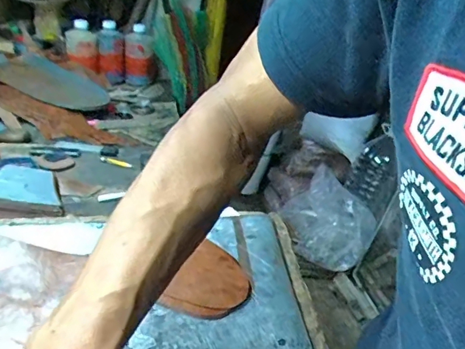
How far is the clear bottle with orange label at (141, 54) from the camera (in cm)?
118.3
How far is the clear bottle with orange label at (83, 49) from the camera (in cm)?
111.5
